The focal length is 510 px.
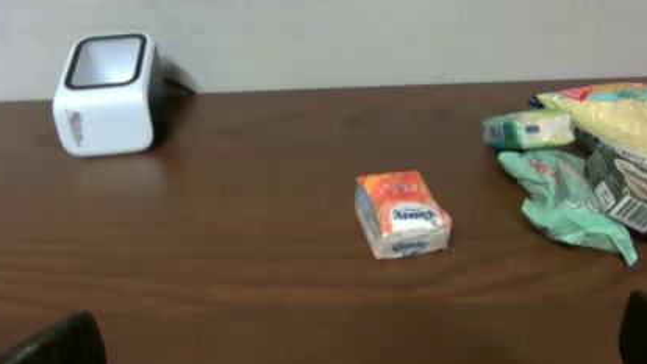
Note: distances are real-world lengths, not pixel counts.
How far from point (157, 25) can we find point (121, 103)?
6.02 inches

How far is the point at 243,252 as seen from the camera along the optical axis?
0.376m

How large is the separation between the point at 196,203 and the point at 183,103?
216 millimetres

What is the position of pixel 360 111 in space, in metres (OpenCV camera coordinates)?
(0.042, -0.079, 0.563)

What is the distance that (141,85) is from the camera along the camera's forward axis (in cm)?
47.6

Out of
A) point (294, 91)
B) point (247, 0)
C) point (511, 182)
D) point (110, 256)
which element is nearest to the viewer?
point (110, 256)

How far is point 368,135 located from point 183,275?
0.784 ft

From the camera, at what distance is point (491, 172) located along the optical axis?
441 mm

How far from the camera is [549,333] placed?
0.963 feet

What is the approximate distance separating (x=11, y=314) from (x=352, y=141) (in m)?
0.312

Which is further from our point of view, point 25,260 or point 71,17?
point 71,17

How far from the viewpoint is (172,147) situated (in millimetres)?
519

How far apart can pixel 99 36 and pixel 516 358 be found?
1.601 feet

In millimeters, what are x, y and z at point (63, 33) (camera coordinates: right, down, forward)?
(-295, -169, 583)

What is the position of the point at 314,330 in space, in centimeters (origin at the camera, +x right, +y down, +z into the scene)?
(-0.5, 9.0, 31.1)

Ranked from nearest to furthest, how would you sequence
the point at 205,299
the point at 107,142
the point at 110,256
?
the point at 205,299, the point at 110,256, the point at 107,142

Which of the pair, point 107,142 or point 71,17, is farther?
point 71,17

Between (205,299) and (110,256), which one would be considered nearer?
(205,299)

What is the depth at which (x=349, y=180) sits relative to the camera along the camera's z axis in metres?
0.447

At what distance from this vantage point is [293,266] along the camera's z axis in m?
0.361

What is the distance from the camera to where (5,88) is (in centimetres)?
62.7

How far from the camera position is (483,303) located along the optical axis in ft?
1.041

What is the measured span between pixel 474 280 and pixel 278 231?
149 mm
